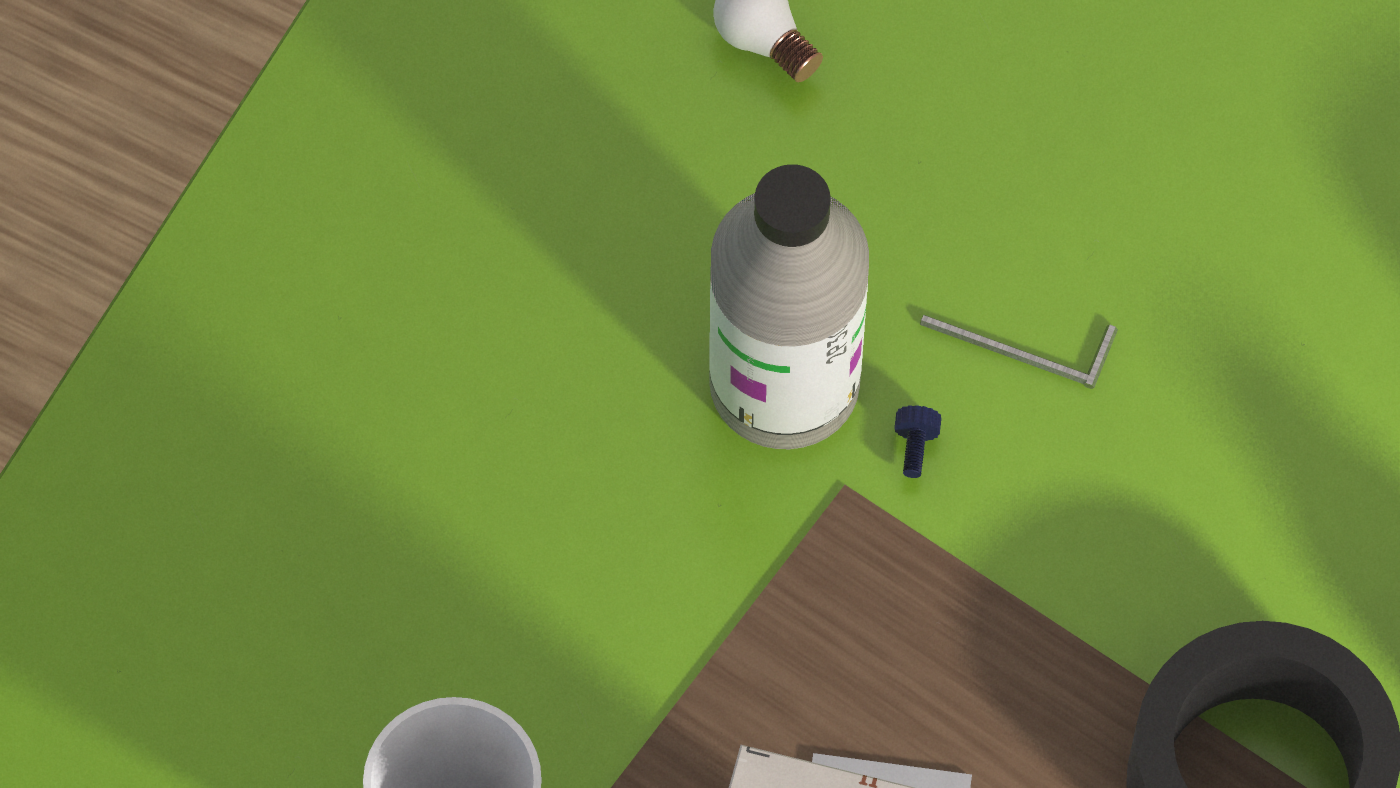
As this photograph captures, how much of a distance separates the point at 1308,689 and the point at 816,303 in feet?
0.847

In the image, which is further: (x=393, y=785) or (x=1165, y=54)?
(x=1165, y=54)

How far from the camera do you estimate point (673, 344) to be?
7.237ft

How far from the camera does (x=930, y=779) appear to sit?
2.118 m

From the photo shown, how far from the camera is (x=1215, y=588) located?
7.087 ft

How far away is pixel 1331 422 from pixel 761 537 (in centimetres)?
24.7

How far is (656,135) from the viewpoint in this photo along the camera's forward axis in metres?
2.247

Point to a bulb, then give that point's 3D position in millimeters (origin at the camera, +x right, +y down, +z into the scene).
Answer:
(767, 34), at (29, -155, 2239)

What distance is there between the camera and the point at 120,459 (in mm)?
2183

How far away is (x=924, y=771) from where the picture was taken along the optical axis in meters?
2.120

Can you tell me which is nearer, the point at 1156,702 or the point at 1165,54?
the point at 1156,702

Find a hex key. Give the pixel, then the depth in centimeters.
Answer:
[1029, 357], 219.9 centimeters

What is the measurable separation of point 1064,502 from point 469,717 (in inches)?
11.61

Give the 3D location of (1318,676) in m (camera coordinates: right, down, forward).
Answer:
(0.250, 0.114, 2.095)

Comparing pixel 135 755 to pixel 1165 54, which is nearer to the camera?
pixel 135 755

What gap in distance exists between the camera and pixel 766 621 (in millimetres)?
2151

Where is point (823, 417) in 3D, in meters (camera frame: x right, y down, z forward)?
(0.052, 0.010, 2.166)

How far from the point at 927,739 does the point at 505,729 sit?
0.200 metres

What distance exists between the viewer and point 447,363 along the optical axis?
2202mm
